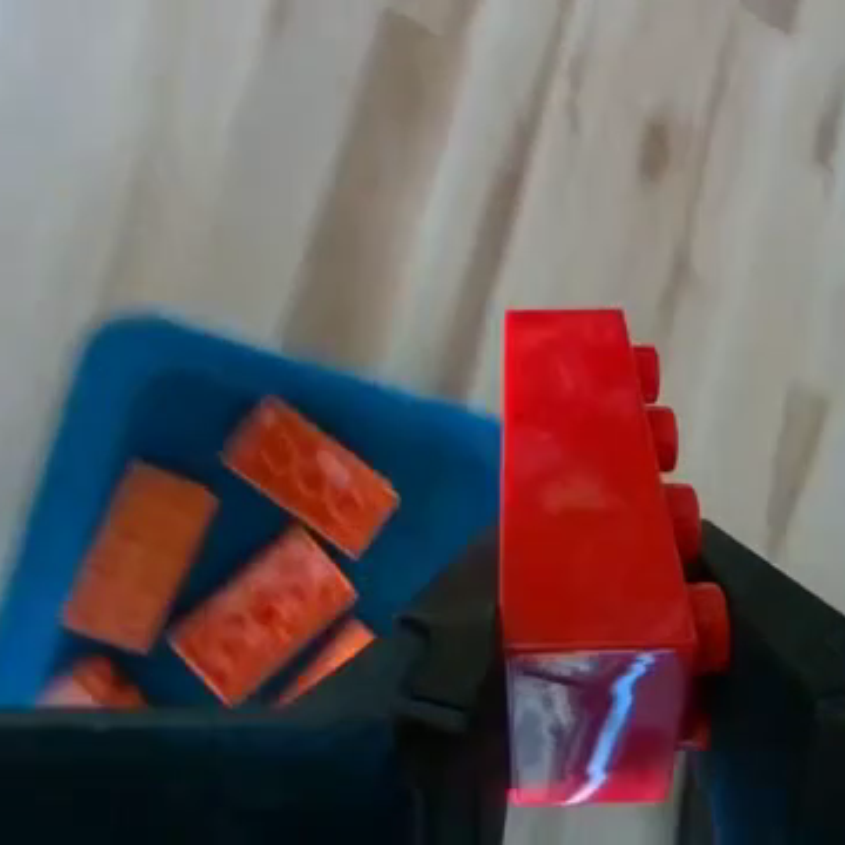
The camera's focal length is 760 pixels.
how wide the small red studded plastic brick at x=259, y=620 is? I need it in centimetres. 3.7 centimetres
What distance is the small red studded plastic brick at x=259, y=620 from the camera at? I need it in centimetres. 29.5 centimetres
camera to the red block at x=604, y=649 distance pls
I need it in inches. 3.0 inches
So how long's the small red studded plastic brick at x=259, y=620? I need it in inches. 2.5 inches
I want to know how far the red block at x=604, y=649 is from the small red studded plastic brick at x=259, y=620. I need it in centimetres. 25.1 centimetres
